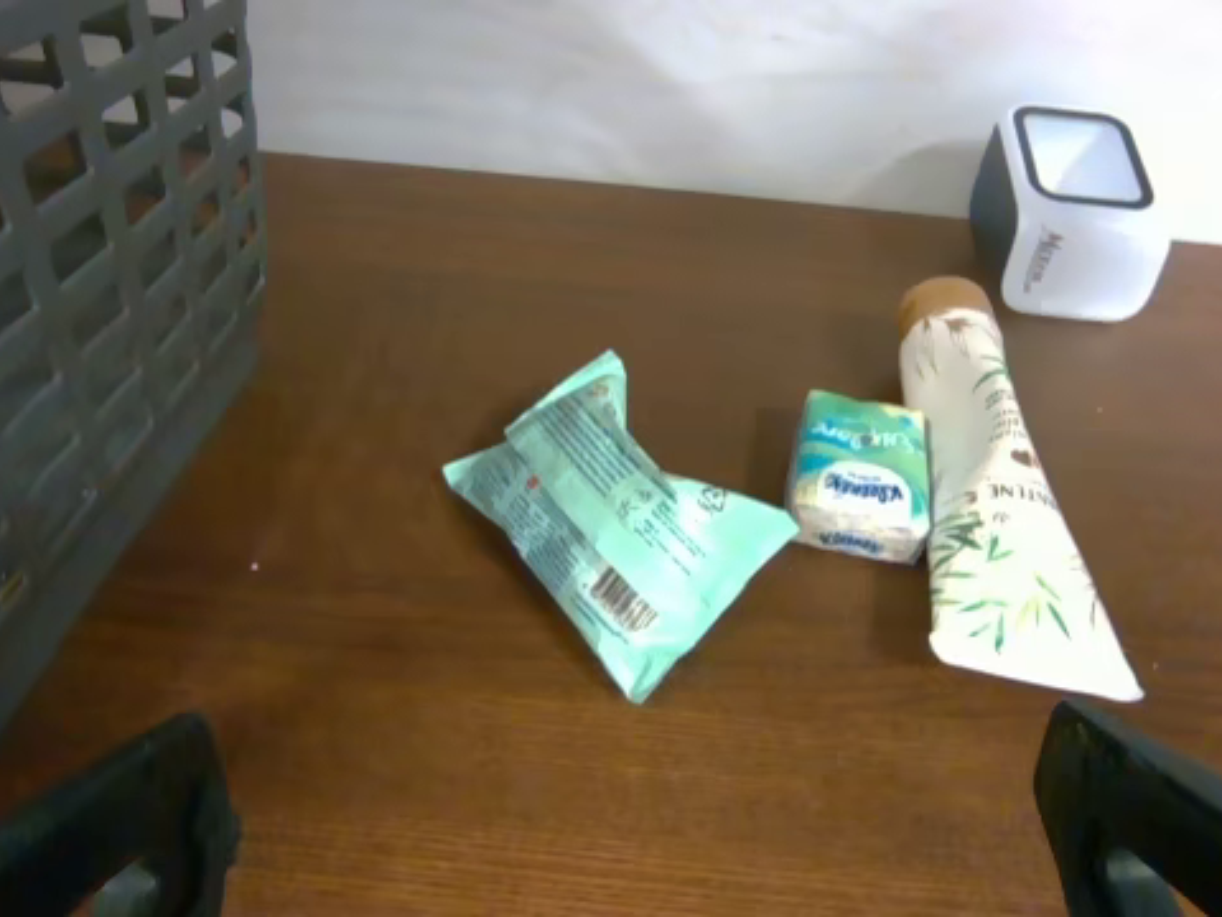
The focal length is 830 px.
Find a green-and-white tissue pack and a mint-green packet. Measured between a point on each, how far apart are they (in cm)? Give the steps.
Green-and-white tissue pack: pixel (856, 480), depth ≈ 32.4 cm
Mint-green packet: pixel (642, 543), depth ≈ 27.4 cm
Difference in the image plane ≈ 8.6 cm
Depth difference = 32.4 - 27.4 = 5.0 cm
Distance = √(difference in the image plane² + depth difference²) = √(8.6² + 5.0²) = 9.9 cm
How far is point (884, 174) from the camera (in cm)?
58.6
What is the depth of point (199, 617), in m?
0.283
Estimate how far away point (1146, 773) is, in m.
0.078
